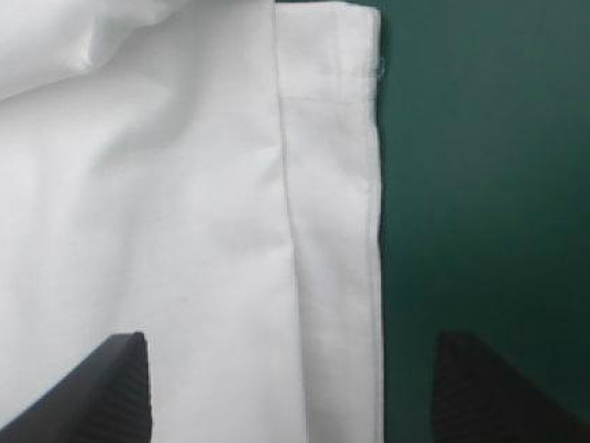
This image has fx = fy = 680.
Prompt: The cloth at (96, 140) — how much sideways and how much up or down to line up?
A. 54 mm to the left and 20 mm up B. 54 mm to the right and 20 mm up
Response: A.

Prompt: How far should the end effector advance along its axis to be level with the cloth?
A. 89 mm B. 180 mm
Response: A.

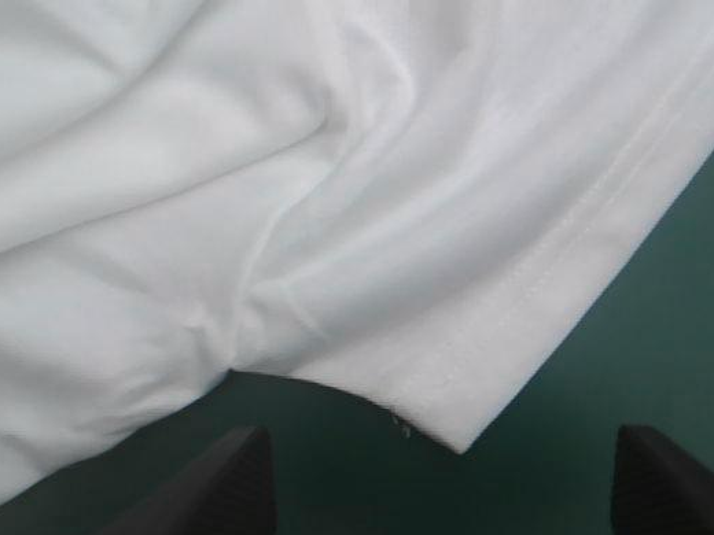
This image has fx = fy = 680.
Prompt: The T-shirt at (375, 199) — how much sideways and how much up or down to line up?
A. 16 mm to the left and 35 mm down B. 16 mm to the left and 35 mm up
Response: B.

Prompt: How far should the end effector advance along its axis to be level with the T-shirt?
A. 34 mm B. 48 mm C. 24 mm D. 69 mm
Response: D.

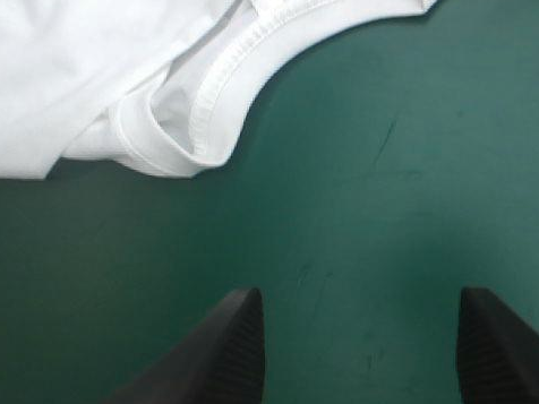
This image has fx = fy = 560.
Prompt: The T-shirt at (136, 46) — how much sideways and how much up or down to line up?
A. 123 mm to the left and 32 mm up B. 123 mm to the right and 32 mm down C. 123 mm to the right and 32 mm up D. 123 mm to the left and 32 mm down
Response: A.

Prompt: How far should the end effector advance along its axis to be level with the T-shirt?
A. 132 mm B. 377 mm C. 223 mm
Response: C.

